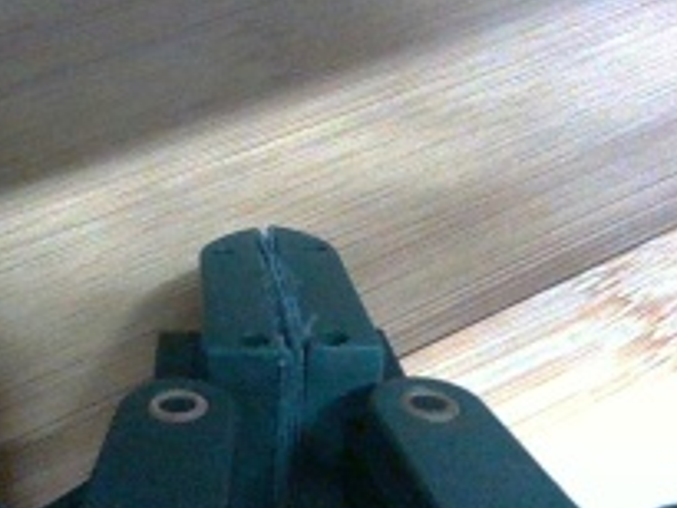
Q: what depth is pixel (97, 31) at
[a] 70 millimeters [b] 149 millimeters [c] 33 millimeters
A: b
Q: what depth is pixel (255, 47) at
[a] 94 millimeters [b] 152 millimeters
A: b
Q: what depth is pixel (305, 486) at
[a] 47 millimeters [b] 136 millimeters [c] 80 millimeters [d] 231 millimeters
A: c
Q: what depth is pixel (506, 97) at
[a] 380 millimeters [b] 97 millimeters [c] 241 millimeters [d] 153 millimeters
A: d
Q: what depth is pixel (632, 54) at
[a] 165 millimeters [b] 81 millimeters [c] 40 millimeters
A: a
